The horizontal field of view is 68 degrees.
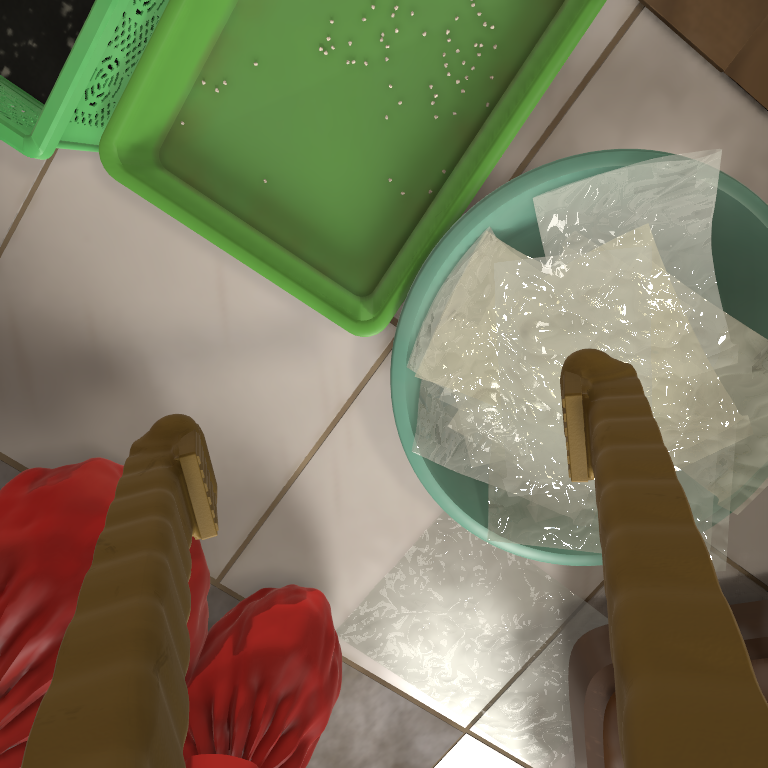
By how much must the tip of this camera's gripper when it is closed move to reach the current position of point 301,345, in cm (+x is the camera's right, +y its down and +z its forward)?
(-7.0, -5.0, 24.7)

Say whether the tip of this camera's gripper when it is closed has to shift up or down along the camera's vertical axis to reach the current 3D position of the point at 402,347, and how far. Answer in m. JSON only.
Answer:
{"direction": "up", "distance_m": 0.045}

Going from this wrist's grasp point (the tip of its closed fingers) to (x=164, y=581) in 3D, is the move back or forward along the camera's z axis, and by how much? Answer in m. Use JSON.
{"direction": "back", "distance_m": 0.106}

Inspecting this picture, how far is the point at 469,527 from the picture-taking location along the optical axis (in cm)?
45.7

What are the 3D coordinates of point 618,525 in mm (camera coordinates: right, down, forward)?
(48, 29, 116)

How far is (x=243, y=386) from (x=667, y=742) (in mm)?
450

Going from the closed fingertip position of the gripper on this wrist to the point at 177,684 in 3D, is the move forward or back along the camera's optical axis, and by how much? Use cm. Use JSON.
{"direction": "back", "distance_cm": 12.1}

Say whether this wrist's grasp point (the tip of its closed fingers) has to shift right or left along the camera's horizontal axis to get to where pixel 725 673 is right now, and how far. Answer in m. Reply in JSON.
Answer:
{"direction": "right", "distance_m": 0.046}

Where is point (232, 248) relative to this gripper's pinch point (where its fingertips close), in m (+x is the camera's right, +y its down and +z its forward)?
(-0.109, -0.115, 0.177)

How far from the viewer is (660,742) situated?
68 mm

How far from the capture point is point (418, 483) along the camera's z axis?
514 millimetres

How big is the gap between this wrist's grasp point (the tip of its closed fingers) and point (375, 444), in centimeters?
27.3

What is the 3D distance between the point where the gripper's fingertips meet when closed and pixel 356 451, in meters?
0.277

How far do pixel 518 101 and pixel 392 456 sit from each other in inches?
11.63

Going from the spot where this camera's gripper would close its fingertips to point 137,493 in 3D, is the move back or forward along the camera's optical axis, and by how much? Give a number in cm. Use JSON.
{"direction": "back", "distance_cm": 6.1}

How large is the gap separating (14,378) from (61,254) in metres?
0.117

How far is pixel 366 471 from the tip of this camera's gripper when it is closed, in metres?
0.285

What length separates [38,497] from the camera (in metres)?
0.410

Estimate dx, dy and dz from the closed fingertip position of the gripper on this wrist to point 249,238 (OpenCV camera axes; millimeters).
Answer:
(-102, -128, 198)

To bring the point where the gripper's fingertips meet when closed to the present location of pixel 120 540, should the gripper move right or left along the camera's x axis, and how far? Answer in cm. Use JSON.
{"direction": "left", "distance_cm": 6.6}
